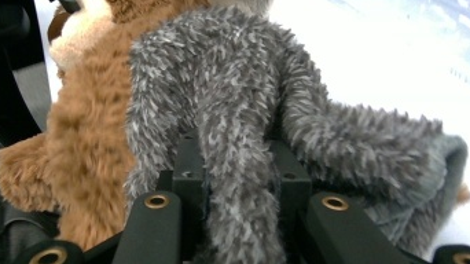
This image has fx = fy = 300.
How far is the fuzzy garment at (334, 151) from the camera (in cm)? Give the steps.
Physical size: about 10.7 cm
Edges: (133, 151), (466, 151)
Size in the image = 466 - 133 = 333 px
Distance from the camera = focal length * physical size / size in the image = 300 * 10.7 / 333 = 9.6 cm
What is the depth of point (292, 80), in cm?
10.9
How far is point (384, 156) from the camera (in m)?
0.084
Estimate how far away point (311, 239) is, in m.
0.066
